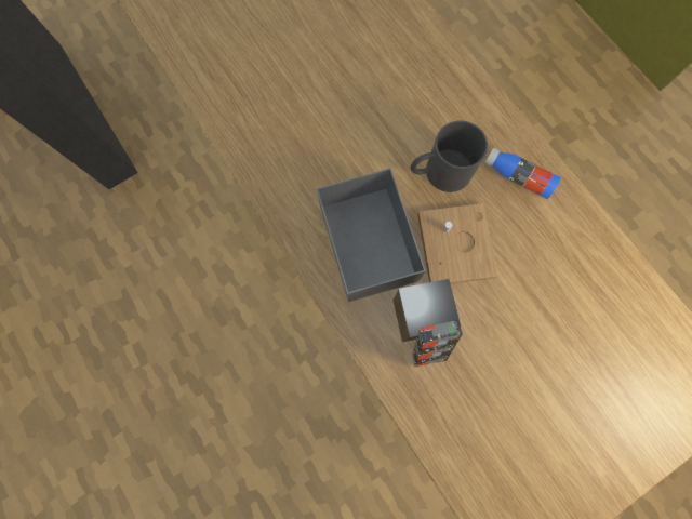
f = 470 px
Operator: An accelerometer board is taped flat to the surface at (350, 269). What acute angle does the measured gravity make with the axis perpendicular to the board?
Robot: Approximately 0 degrees.
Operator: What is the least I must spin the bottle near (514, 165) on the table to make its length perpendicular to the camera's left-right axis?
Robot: Approximately 55 degrees.
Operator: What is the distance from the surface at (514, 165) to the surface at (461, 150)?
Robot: Approximately 10 centimetres.
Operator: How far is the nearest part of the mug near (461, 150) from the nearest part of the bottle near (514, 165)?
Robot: Approximately 2 centimetres.
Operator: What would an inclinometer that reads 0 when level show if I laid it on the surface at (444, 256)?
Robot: Approximately 1 degree.
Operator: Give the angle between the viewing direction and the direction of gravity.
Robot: Approximately 13 degrees.
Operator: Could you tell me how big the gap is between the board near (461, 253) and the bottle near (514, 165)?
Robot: Approximately 6 centimetres.
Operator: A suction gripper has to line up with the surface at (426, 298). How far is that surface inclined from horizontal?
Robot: Approximately 0 degrees.
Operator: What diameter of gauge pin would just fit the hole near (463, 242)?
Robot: Approximately 4 centimetres.
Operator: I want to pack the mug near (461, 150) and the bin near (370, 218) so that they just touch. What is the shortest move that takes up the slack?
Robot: Approximately 4 centimetres.
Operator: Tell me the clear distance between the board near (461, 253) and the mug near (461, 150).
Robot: Approximately 3 centimetres.
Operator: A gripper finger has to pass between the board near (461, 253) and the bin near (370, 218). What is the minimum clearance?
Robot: Approximately 2 centimetres.
